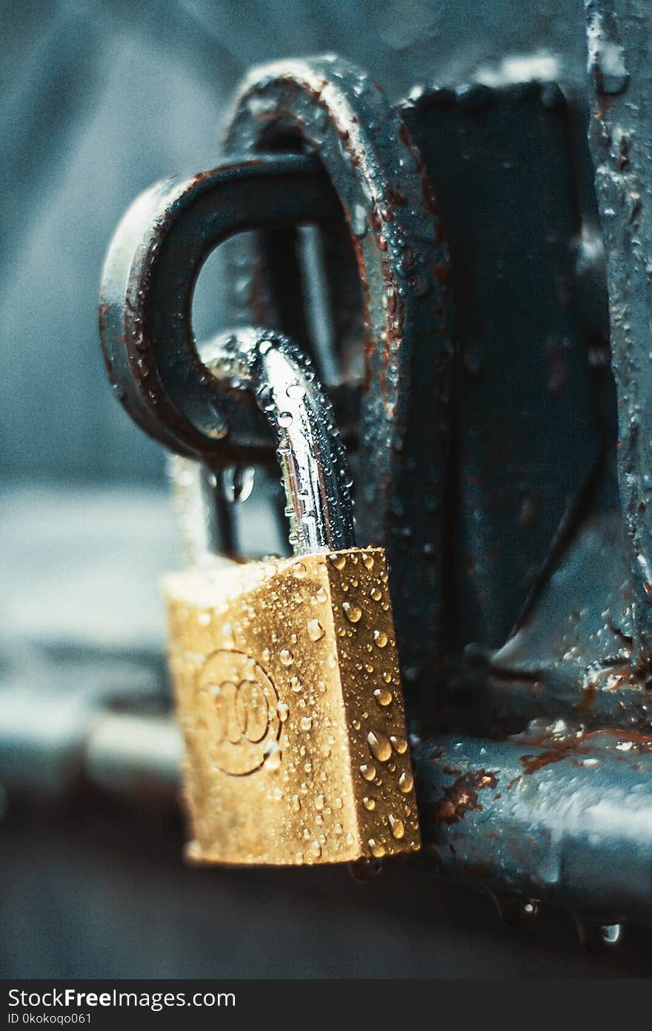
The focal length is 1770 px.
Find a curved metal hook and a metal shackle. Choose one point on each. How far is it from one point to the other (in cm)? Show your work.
Curved metal hook: at (168, 288), depth ≈ 22.4 cm
Metal shackle: at (293, 433), depth ≈ 22.2 cm
Gap in the image plane ≈ 2.4 cm
Depth gap = 22.4 - 22.2 = 0.2 cm
Distance = √(gap in the image plane² + depth gap²) = √(2.4² + 0.2²) = 2.4 cm
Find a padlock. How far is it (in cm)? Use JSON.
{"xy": [293, 660], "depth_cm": 21.4}
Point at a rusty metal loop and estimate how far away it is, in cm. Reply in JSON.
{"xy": [391, 308], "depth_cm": 22.6}
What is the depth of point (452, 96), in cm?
23.7
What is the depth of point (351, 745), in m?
0.209
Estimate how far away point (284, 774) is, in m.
0.217
